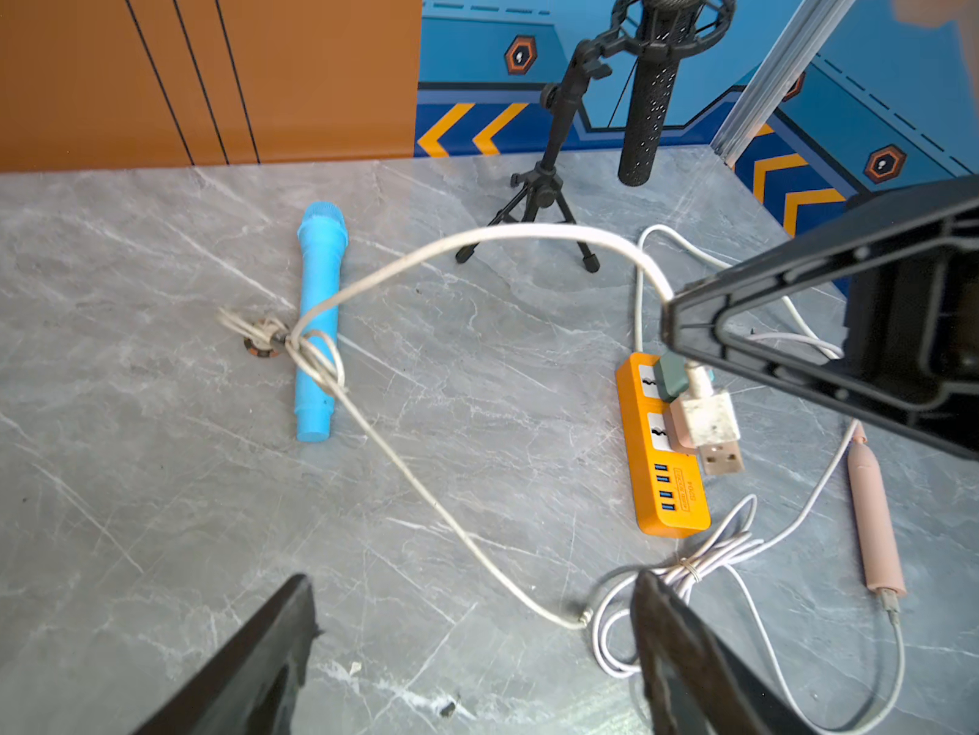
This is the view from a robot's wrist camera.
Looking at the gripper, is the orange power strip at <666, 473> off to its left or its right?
right

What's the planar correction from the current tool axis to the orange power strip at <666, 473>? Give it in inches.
right 6.5 inches, down 6.1 inches

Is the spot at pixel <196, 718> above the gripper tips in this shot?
no

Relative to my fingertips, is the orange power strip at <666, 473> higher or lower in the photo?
higher

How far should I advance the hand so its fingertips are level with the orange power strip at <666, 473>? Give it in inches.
8.5 inches

